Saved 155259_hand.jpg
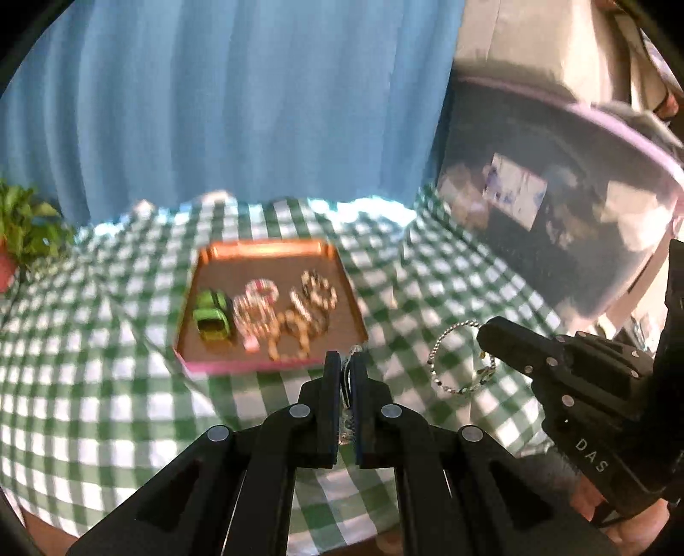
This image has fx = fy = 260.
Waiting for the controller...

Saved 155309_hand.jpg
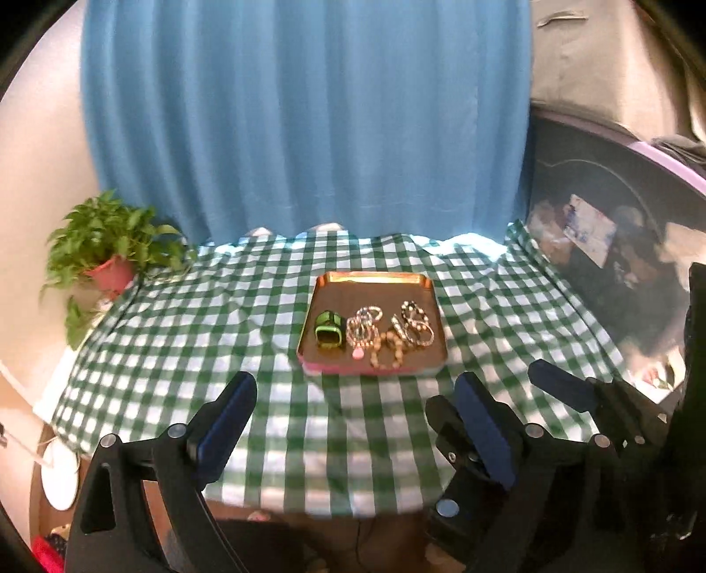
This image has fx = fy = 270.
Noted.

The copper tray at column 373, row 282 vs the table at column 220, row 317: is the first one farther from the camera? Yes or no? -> yes
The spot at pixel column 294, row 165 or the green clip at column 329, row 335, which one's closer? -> the green clip at column 329, row 335
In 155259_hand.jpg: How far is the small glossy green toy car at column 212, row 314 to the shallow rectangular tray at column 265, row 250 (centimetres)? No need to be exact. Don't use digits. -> twenty centimetres
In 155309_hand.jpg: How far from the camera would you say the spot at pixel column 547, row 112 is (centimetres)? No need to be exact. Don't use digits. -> forty-two centimetres
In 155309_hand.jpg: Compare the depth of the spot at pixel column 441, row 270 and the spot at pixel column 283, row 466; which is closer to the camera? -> the spot at pixel column 283, row 466
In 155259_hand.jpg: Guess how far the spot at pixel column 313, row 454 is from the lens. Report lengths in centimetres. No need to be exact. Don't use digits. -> six centimetres
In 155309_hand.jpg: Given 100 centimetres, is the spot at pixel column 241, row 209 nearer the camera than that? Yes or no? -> yes
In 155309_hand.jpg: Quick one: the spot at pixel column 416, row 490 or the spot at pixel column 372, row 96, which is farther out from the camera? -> the spot at pixel column 372, row 96
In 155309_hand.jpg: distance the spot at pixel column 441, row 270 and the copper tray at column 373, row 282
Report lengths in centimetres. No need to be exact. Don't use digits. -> seventeen centimetres
